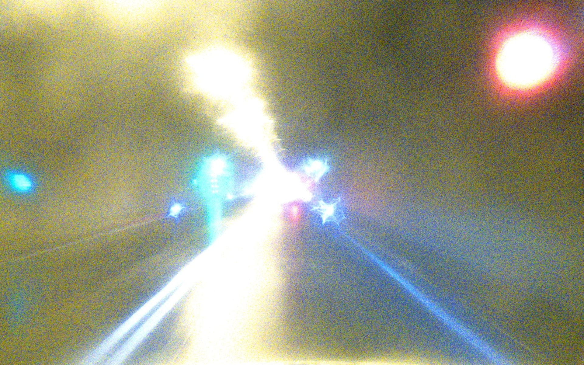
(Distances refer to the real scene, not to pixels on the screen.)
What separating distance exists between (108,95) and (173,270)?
454 inches

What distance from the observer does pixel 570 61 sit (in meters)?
6.27

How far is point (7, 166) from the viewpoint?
1200 centimetres

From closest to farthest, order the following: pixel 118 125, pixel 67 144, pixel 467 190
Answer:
pixel 467 190 → pixel 67 144 → pixel 118 125

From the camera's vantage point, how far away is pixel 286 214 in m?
36.3

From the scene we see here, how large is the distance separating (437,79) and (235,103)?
12.8 m

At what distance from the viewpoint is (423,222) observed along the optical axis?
12.1m

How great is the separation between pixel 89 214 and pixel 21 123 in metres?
4.88

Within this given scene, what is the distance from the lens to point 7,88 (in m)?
11.6

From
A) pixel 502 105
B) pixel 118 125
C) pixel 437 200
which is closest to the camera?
pixel 502 105

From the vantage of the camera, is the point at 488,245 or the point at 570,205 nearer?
the point at 570,205

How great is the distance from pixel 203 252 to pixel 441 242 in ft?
17.0

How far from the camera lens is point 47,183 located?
45.9 ft

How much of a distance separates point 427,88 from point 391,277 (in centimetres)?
528

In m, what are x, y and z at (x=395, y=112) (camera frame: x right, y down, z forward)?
(2.98, -1.91, 14.82)

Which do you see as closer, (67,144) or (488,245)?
(488,245)

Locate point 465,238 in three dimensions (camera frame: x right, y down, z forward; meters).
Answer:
(3.26, 1.10, 9.50)

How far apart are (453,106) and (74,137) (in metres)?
11.6

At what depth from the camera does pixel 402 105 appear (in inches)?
566

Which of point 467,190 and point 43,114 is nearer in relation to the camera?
point 467,190

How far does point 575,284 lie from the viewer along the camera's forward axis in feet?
19.3

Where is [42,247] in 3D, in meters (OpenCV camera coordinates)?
(-5.45, 1.39, 10.52)

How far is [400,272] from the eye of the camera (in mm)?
8396
